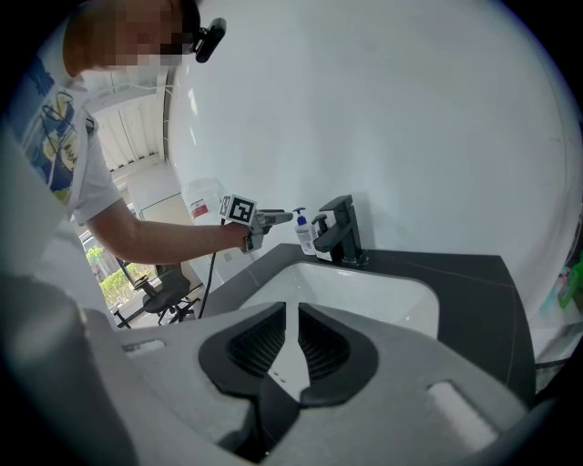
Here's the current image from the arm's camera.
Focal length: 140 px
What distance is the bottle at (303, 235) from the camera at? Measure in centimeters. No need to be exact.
46 cm
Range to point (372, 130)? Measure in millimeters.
249 mm
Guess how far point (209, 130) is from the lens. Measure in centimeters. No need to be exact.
67 cm
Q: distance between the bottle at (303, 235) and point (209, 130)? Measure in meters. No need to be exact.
0.89 m
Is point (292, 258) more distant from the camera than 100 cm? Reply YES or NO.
NO
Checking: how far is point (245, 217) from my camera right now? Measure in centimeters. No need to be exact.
34 cm
